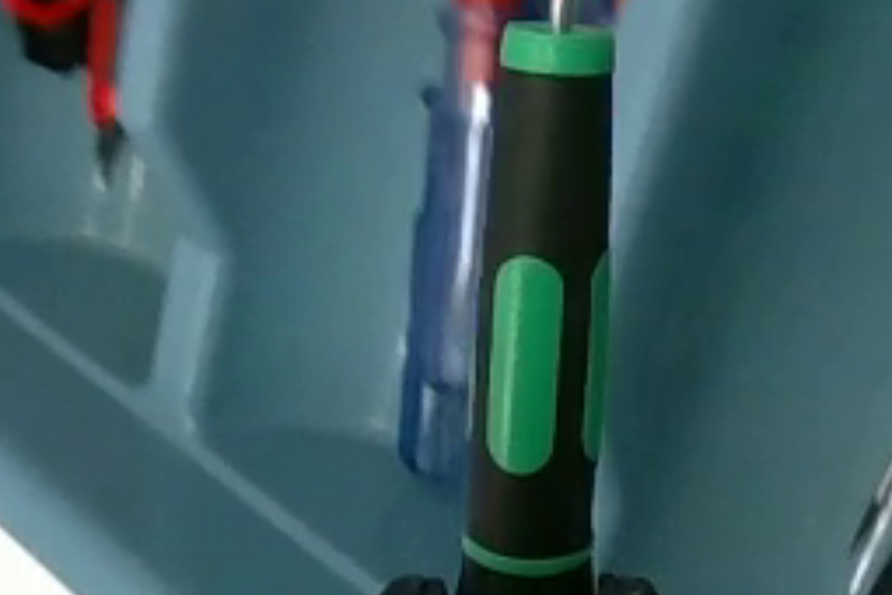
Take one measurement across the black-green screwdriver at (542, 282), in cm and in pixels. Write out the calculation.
Real span ≈ 1.2 cm
Endpoints: (481, 280), (607, 286)
Span in pixels = √((607 − 481)² + (286 − 280)²) = 126 px
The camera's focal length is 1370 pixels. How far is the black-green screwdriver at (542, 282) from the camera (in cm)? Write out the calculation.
Distance = focal length × real span ÷ span in pixels = 1370 × 1.2 ÷ 126 = 13.0 cm
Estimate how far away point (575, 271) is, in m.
0.12
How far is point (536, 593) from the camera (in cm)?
13.5
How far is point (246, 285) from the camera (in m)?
0.33
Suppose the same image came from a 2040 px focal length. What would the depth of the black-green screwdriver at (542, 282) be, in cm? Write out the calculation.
Distance = focal length × real span ÷ span in pixels = 2040 × 1.2 ÷ 126 = 19.4 cm
